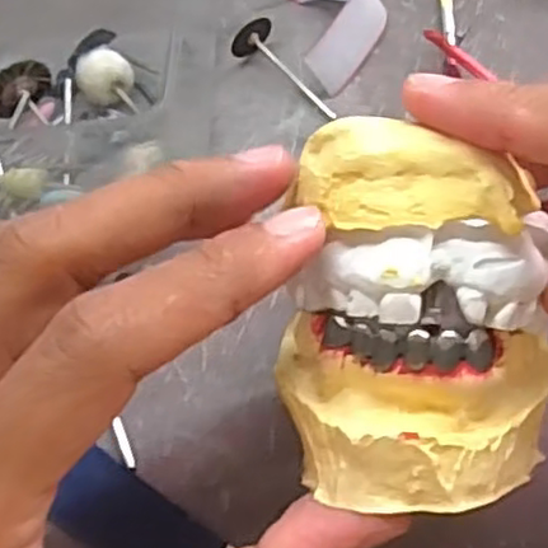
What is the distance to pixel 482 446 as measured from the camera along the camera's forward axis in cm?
16.0

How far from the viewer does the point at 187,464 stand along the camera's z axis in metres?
0.241

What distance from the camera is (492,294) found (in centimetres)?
15.3

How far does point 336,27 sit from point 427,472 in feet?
0.575

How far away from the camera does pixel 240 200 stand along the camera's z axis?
16.6cm

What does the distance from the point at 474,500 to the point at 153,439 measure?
11.3 centimetres

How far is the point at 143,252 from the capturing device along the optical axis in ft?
0.529

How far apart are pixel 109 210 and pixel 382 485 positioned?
7.3 cm

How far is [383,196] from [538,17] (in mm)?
174

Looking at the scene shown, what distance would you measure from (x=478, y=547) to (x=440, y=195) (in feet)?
0.358

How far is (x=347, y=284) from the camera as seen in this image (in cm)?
15.9

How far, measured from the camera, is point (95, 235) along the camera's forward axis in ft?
0.515

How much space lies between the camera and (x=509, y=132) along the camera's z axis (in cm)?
14.5

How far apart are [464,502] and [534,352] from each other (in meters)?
0.037

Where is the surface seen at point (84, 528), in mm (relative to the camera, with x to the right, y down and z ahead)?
(-49, 67, 239)

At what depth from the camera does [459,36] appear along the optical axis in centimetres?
28.9

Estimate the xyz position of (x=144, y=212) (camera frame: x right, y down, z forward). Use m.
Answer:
(-0.024, -0.012, 0.159)

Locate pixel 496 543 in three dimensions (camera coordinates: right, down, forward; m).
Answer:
(0.059, 0.071, 0.215)
